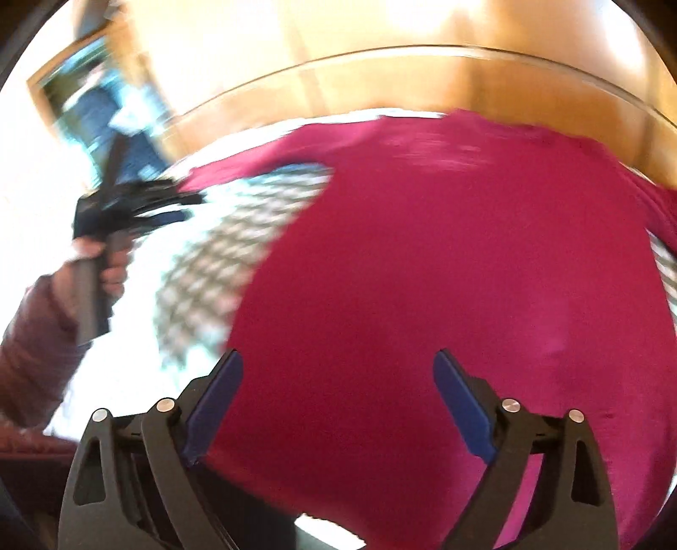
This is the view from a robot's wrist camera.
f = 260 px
1. Distance from camera: which is greater, the spot at pixel <298, 93> or the spot at pixel <307, 61>?
spot at pixel <298, 93>
2. What distance separates the spot at pixel <421, 468> from the camera, in m? Digits only.
0.122
3. camera to the spot at pixel <407, 67> longer than camera to the spot at pixel <555, 380>? Return a boolean.
True
4. Is the spot at pixel <419, 267> more than 0.11 meters from where the picture was taken? Return a boolean.
True
5. How far apart are the spot at pixel <419, 267> and the spot at pixel <307, 61> in real space, point to point, in m? Digits only.
0.649
6. What's the distance to the spot at pixel <556, 226> from the camera position, in m? Digits only.
0.207
7. How distant is the spot at pixel <421, 468> from the spot at pixel <407, 67>, in m? Digits only.
0.651
